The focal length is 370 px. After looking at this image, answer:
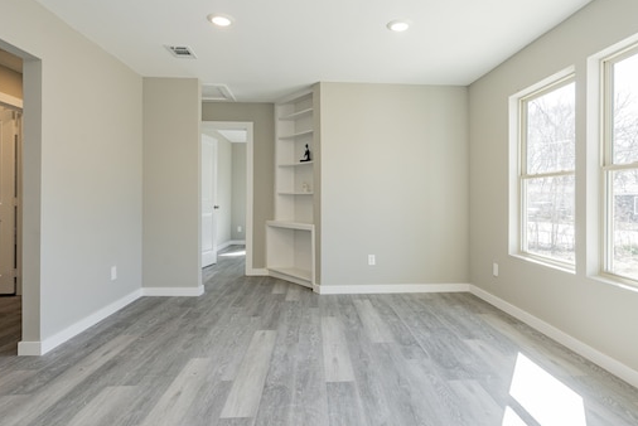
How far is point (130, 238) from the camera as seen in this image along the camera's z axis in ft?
13.0

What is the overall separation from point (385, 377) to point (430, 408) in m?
0.38

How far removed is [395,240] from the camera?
4250 millimetres

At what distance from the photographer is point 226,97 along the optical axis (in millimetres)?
4864

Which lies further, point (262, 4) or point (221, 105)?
point (221, 105)

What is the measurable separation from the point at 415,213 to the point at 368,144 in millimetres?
973

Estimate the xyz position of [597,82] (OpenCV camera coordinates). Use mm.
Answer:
(1896, -890, 2380)

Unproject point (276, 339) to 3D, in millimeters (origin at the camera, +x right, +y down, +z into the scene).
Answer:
(-316, 963, 2869)

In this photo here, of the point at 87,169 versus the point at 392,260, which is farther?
the point at 392,260

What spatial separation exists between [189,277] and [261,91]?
2367 mm

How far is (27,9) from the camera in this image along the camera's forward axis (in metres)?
2.51

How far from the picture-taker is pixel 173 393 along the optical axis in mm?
2098

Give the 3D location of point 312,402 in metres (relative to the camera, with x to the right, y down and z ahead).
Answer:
(-0.03, 0.99, 1.97)

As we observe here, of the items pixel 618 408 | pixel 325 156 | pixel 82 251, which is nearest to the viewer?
pixel 618 408

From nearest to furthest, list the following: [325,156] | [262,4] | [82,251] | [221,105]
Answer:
[262,4], [82,251], [325,156], [221,105]

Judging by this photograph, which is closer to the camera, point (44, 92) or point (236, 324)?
point (44, 92)

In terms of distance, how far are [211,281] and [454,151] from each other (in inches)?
137

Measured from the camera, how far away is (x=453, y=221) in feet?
14.0

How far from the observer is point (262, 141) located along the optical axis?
5170 millimetres

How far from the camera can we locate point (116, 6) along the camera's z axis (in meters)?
2.60

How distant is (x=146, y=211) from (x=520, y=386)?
383cm

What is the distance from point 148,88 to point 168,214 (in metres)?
1.41

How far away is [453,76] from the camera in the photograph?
12.8 feet
